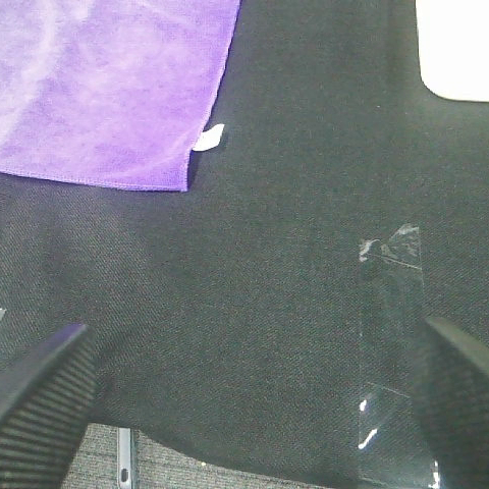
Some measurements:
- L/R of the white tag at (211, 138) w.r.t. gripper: Left
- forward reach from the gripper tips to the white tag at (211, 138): 13.7 inches
